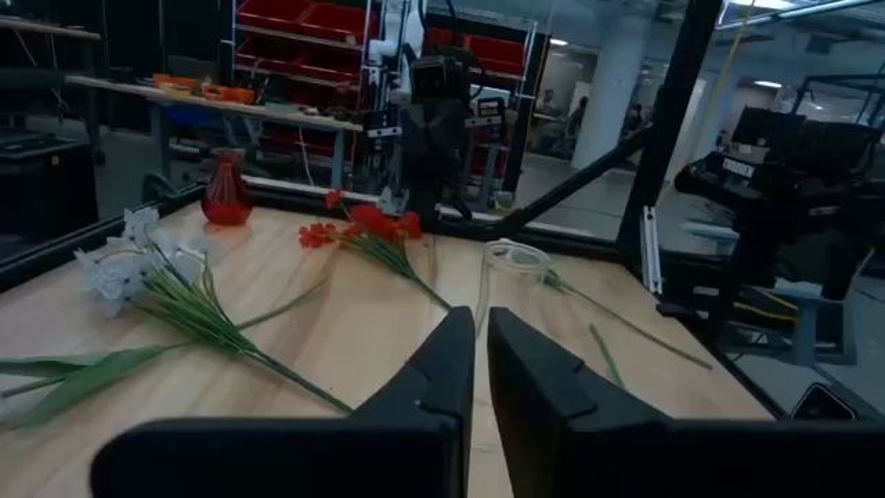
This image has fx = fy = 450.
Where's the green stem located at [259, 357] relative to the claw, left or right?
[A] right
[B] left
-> [B] left
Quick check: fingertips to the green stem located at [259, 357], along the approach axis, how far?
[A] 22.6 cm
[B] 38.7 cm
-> [A] 22.6 cm
